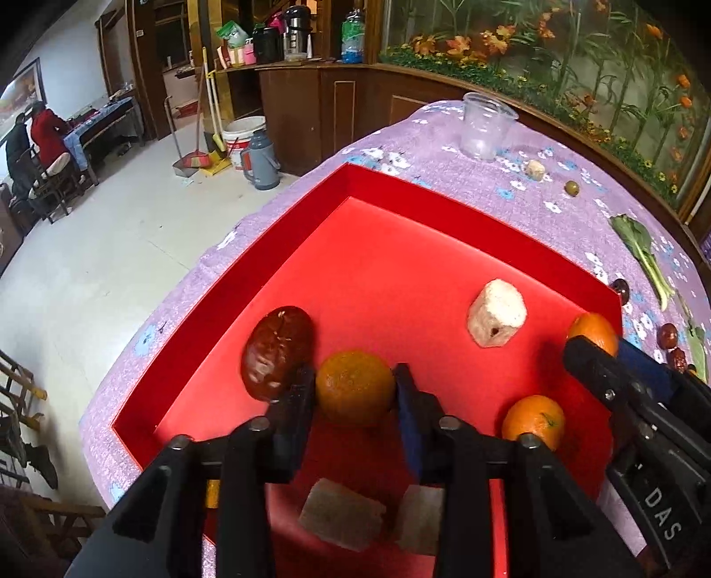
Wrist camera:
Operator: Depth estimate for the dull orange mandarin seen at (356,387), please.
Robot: 0.10 m
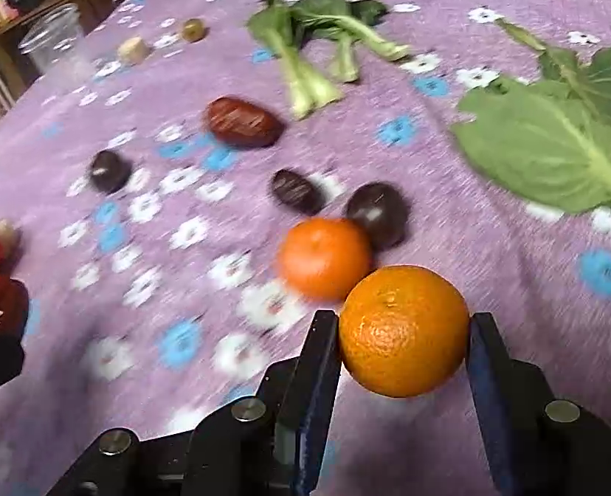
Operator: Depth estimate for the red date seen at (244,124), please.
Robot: 0.25 m
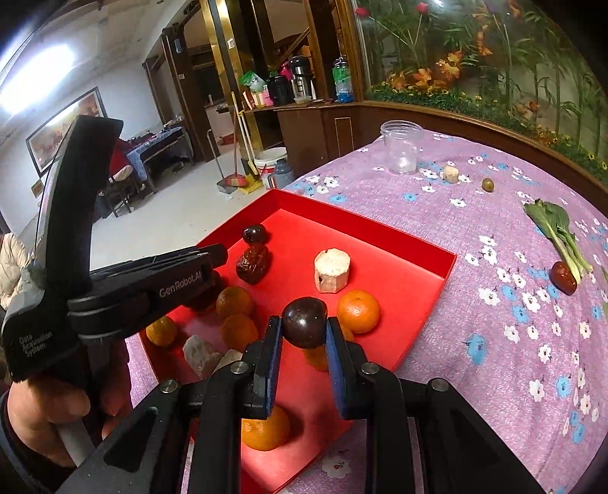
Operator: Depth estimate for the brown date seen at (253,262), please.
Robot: 0.23 m
